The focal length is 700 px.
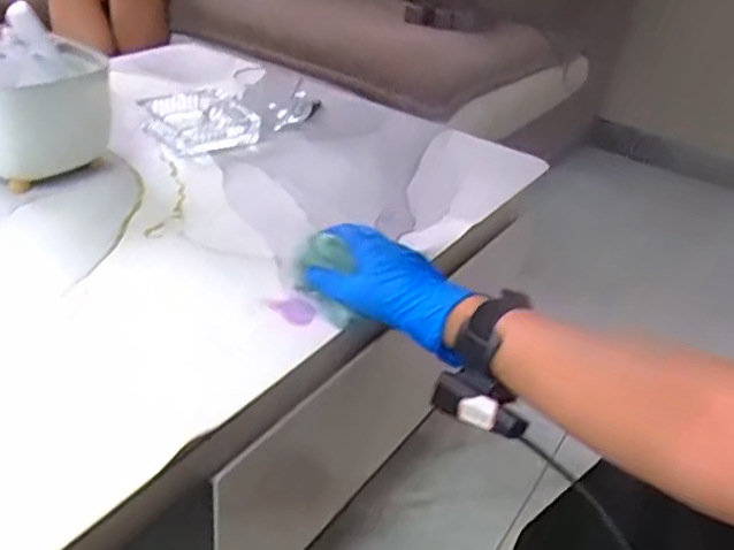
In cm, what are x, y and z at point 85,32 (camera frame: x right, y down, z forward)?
(-74.6, -64.2, 184.3)

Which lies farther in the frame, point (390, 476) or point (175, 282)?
point (390, 476)

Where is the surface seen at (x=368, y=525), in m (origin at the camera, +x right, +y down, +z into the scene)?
(0.003, 0.368, 1.022)

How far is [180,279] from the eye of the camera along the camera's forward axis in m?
0.619

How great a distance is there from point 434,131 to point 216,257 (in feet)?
1.686

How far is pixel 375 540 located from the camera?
1.024m

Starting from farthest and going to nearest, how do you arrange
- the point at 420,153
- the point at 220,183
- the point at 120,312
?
the point at 420,153, the point at 220,183, the point at 120,312

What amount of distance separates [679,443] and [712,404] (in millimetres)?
28

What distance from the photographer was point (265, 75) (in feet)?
3.311

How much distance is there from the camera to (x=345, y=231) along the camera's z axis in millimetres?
635

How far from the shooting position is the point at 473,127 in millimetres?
2380

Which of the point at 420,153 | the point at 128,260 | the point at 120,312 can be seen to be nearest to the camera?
the point at 120,312

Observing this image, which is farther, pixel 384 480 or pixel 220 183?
pixel 384 480

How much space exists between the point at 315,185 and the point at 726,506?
1.936 ft

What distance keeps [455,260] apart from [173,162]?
1.696ft

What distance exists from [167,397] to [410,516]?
578 mm

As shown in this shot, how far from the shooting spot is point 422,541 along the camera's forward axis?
101.2 cm

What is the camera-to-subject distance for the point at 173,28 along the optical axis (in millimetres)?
2001

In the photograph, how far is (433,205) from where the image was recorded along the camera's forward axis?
117.3 centimetres

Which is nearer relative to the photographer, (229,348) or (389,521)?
(229,348)

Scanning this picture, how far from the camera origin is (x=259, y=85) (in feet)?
3.359

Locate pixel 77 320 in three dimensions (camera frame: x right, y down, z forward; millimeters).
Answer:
(-240, 38, 576)

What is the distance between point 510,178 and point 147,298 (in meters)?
0.629
